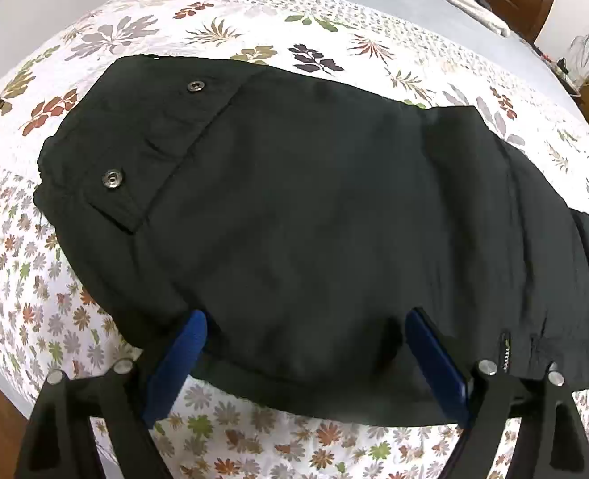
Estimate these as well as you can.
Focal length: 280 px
Find the distance between point x=261, y=156 and the camera.
1: 0.271 metres
2: 0.148 metres
=> 2
ok so point x=447, y=402 and point x=432, y=70, which one is further away from the camera in this shot
1: point x=447, y=402
2: point x=432, y=70
=> 2
Which is the far one, point x=442, y=207 or point x=255, y=234?
1: point x=442, y=207
2: point x=255, y=234
=> 1
Is it the case that point x=191, y=150 lies farther from the camera than point x=131, y=387?
1: Yes
2: No
=> 1
